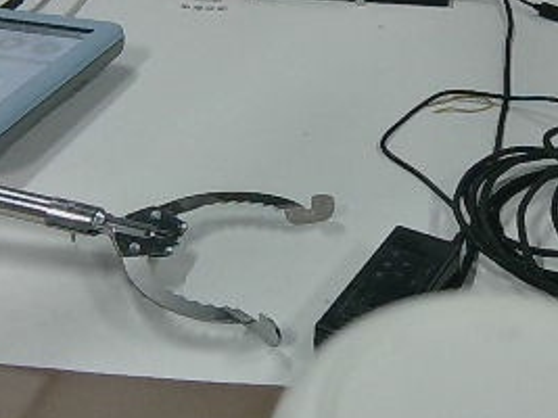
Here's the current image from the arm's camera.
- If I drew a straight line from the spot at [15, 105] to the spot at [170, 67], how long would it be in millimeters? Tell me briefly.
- Best guess: 160 mm.
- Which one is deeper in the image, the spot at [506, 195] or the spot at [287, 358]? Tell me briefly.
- That's the spot at [506, 195].
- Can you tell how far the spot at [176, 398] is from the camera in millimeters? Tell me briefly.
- Estimated at 433 mm.
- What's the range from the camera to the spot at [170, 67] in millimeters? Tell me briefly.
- Close to 852 mm.
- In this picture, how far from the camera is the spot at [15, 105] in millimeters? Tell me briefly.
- That's 733 mm.
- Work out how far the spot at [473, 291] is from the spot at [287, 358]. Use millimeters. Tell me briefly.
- Around 125 mm.
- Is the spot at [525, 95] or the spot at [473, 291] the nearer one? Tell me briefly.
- Looks like the spot at [473, 291].
